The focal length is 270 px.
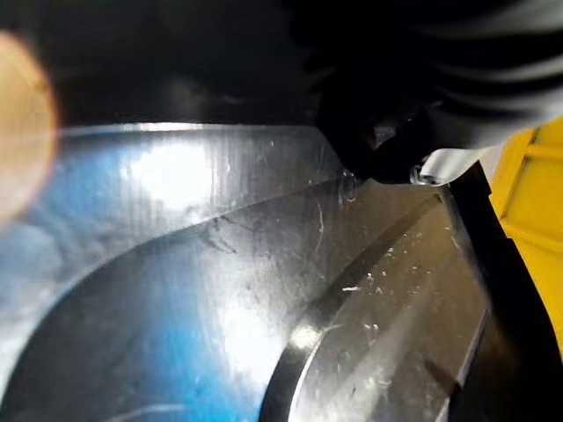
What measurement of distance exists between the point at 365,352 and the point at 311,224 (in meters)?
0.087

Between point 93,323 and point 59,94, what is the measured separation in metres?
0.081

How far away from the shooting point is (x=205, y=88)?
8.1 centimetres

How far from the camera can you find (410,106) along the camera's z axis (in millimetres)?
63

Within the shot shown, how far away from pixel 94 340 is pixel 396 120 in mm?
124

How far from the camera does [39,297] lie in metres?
0.086

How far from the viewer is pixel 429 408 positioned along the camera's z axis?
13.0 cm

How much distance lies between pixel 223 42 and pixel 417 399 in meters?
0.159

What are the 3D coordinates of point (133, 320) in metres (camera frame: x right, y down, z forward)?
(-0.059, 0.039, 0.101)

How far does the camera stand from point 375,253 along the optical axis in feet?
0.403

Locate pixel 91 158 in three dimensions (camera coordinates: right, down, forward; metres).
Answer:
(-0.067, -0.020, 0.089)

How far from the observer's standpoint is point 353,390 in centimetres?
11.7

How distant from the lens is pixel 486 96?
5.1 cm

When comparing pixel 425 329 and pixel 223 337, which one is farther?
pixel 425 329

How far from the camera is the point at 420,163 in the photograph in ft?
0.243

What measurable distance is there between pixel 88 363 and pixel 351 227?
0.107 m

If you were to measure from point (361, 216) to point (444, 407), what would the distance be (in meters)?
0.101

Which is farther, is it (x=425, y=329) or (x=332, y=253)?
(x=425, y=329)

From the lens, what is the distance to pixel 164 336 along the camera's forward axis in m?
0.103

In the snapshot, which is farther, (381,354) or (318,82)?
(381,354)

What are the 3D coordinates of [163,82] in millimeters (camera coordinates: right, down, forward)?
(-32, -34, 67)
